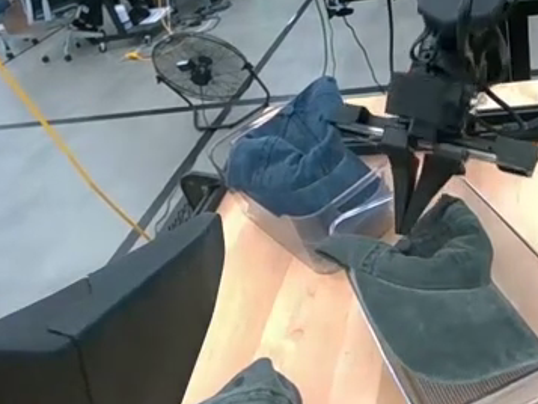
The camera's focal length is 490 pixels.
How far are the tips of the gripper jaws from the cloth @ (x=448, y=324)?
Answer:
around 0.298 meters
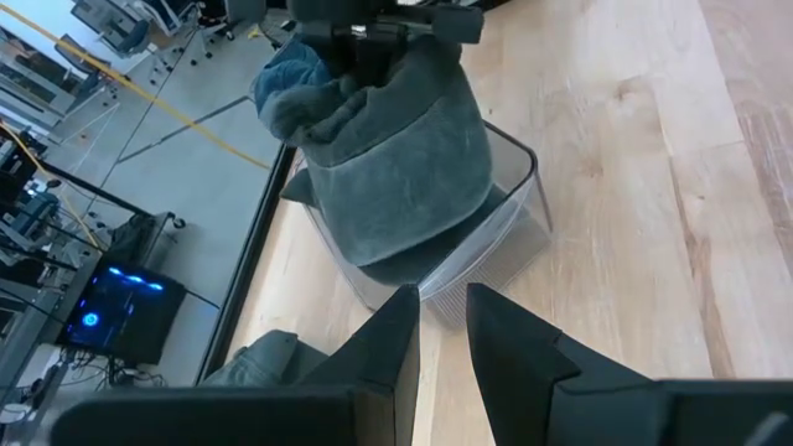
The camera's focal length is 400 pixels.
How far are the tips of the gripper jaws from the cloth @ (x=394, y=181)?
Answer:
around 0.157 meters
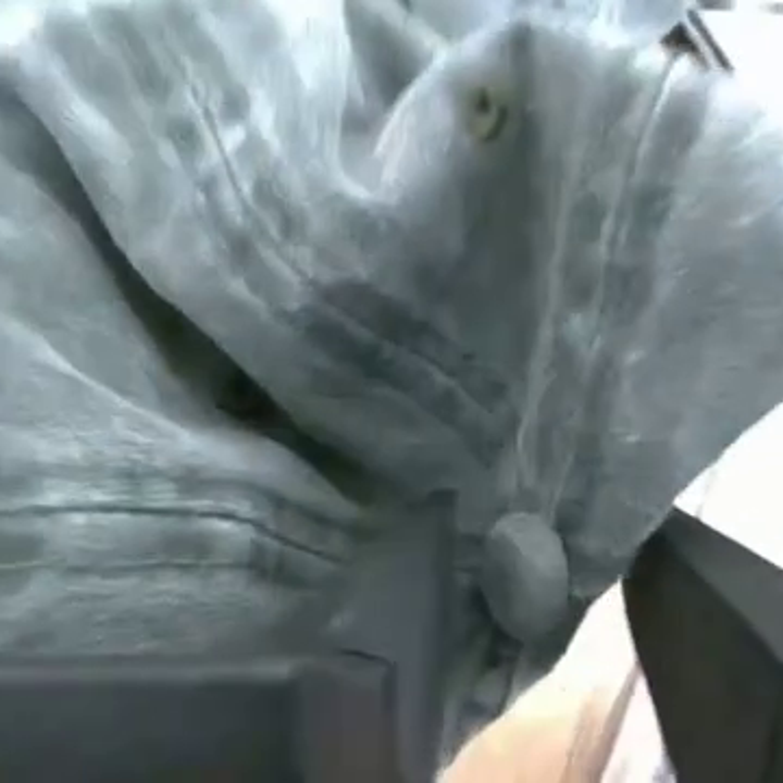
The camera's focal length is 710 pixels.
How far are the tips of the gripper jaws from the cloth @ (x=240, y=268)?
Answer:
around 0.061 meters
